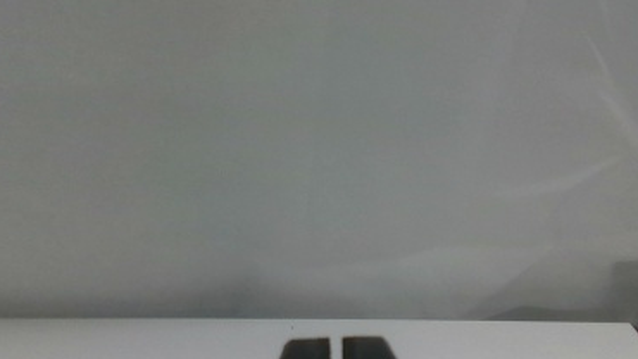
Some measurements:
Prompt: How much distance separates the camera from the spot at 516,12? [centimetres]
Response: 57.6

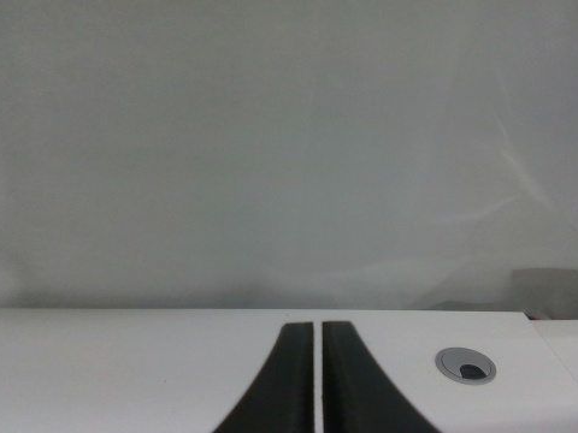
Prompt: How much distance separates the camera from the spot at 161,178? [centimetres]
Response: 56.7

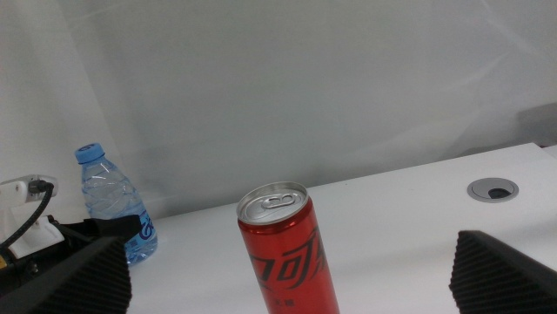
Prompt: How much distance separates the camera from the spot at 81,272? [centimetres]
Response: 9.5

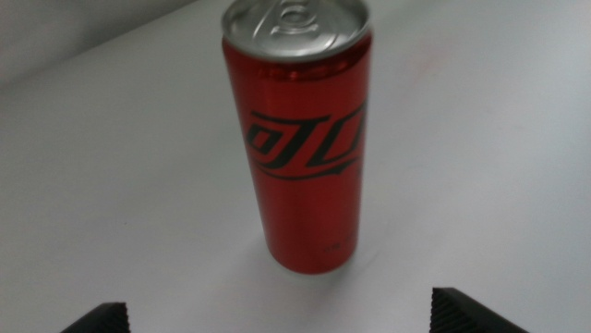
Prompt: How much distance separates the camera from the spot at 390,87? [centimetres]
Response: 30.5

